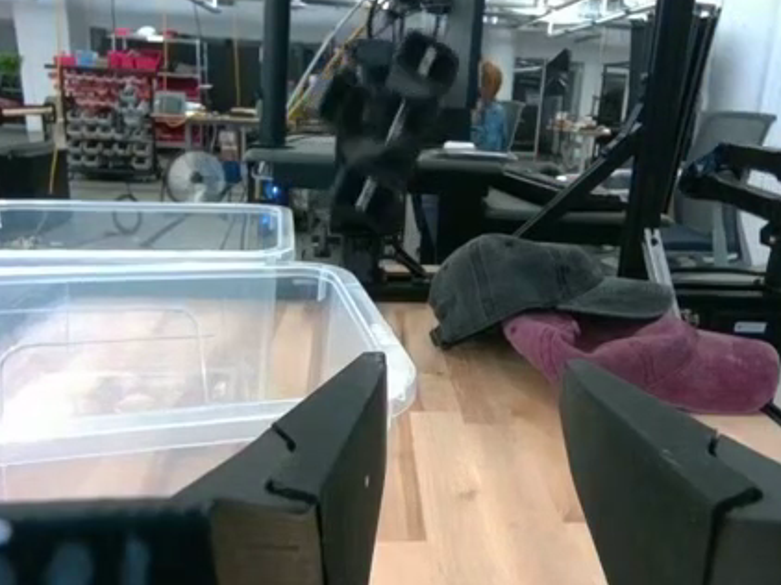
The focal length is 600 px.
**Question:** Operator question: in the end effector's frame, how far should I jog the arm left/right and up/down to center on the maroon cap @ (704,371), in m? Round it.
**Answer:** Shift 0.21 metres right and 0.18 metres down.

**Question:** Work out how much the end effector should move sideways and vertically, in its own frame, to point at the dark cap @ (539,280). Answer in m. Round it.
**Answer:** Move the gripper 0.09 metres right and 0.13 metres down.

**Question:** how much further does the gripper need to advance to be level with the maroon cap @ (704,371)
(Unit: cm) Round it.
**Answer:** It's 33 centimetres.

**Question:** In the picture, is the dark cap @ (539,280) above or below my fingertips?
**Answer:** In the picture, the dark cap @ (539,280) is above the fingertips.

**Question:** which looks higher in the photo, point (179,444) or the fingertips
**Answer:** In the photo, the fingertips appear higher than point (179,444).

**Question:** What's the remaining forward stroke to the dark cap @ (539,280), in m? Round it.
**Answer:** Close to 0.40 metres.

